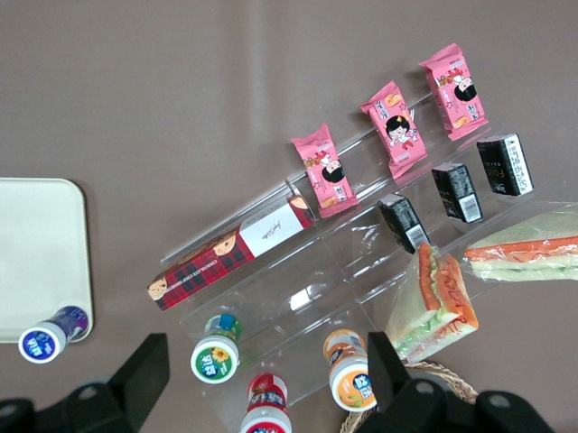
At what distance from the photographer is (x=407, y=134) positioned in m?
0.480

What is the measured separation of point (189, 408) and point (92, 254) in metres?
0.310

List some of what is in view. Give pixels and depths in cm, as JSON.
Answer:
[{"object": "small black cartons", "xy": [461, 191], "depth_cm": 41.7}, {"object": "cup lids", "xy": [213, 360], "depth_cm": 40.8}, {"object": "pink snack packs", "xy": [394, 130], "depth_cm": 47.9}]

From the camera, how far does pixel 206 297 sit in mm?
569

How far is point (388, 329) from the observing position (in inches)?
16.04

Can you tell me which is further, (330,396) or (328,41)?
(330,396)

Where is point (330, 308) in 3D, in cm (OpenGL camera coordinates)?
(6.2, -15.4, -58.3)

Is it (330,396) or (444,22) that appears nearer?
(444,22)

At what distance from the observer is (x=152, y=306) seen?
1.874 ft

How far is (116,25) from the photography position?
507mm

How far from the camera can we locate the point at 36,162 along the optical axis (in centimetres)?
53.1

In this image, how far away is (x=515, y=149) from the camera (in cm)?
41.2

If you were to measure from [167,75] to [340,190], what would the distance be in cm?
31.2

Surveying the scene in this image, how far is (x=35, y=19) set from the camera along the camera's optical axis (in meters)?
0.502

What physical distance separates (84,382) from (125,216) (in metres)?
0.300

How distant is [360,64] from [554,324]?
55.9 cm

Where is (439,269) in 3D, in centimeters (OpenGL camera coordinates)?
(16.2, -5.8, -38.4)

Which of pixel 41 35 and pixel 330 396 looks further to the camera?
pixel 330 396
